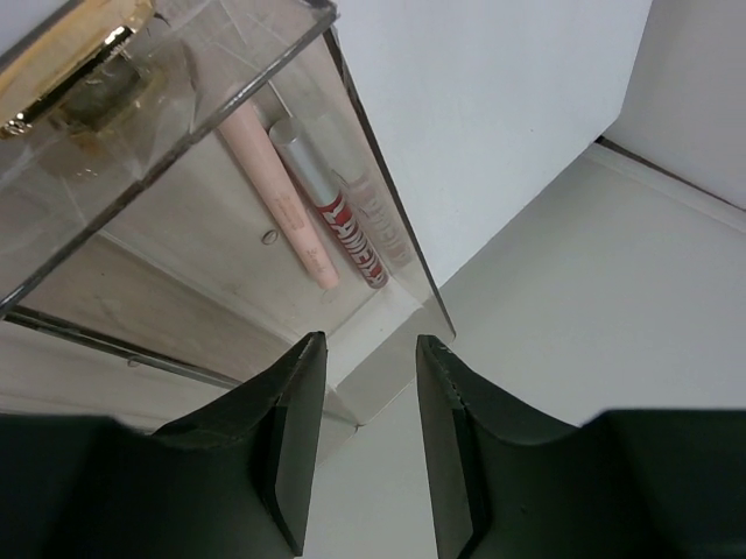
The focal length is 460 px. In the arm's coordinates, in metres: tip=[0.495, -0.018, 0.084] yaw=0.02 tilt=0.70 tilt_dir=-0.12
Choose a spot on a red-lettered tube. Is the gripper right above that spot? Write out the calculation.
Red-lettered tube: at (311, 171)
Where the gripper would land: (248, 213)
Offset right in the picture ≈ 0.023 m
Offset up in the picture ≈ 0.018 m
Picture right, in the arm's axes = (cos(yaw), sin(yaw)) = (cos(0.02), sin(0.02)) = (1.000, 0.020)
Picture up, in the arm's axes = (-sin(yaw), cos(yaw)) = (-0.020, 1.000)
Move = offset right × picture right + offset up × picture up = 0.023 × (1.000, 0.020) + 0.018 × (-0.020, 1.000) = (0.023, 0.018) m
Target = tip + move = (0.495, -0.018) + (0.023, 0.018) = (0.518, 0.000) m
Distance to move = √(0.023² + 0.018²) = 0.029 m
Lined up (within 0.02 m)? 0.029 ≥ 0.02, so no
